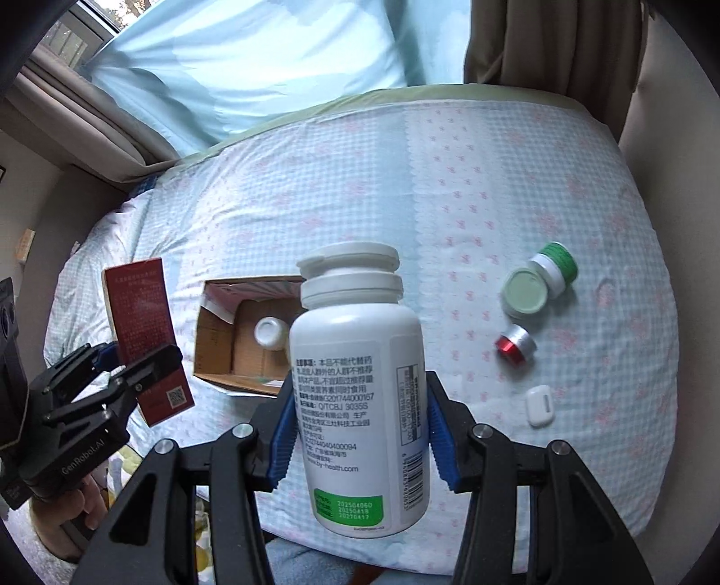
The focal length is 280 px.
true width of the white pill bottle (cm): 5
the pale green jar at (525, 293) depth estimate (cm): 34
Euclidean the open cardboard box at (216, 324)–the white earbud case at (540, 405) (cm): 56
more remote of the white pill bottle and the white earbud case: white earbud case
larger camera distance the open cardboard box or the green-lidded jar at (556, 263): open cardboard box
